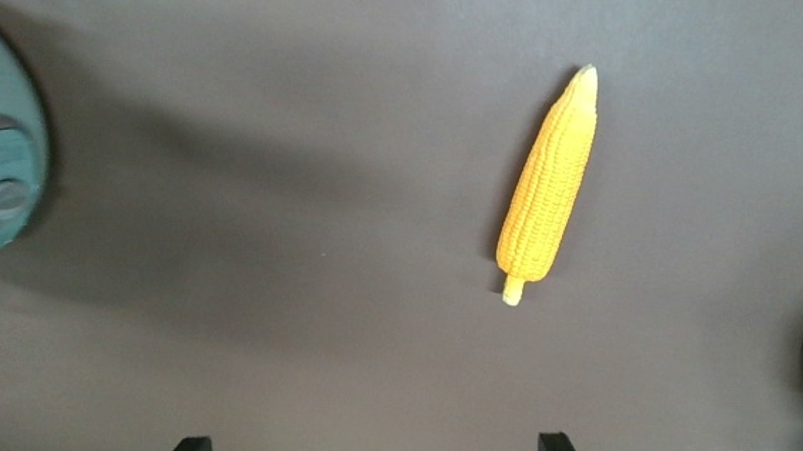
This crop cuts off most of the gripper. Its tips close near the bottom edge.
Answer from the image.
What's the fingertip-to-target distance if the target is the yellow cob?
32.8 centimetres
